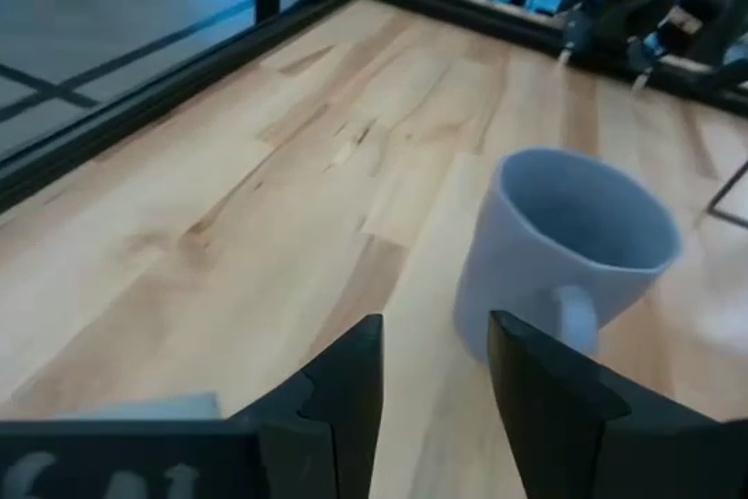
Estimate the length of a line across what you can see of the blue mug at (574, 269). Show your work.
Real size ~ 7.5 cm
Opposite edges: (474, 241), (645, 290)
Size in the image = sqrt((645 - 474)**2 + (290 - 241)**2) = 178 px
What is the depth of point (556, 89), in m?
0.56
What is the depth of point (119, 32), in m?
2.21
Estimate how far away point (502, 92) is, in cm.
51.8
